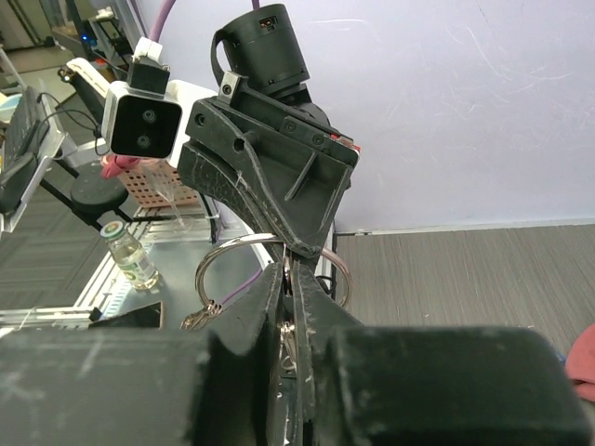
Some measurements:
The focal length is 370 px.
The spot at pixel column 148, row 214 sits 103.6 centimeters from the camera.
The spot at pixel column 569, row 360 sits 54.7 centimeters from the camera.
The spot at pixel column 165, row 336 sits 3.4 centimeters from the camera.
